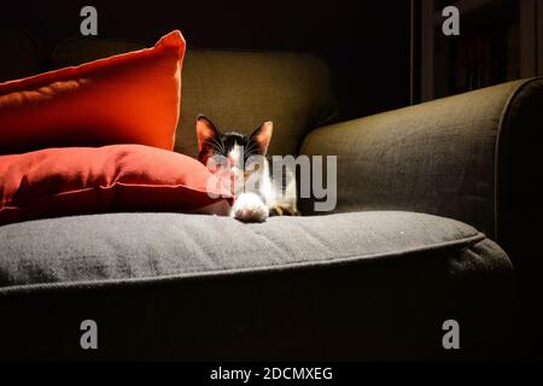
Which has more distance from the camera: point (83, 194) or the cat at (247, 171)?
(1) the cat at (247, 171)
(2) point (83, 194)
(1)

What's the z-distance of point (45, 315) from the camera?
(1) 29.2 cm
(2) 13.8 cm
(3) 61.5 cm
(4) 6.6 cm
(3)

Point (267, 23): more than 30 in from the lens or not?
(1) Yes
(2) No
(1)

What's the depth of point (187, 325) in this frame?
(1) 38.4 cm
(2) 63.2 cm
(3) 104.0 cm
(2)

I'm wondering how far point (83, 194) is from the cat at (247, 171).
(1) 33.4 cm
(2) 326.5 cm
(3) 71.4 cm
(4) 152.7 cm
(1)

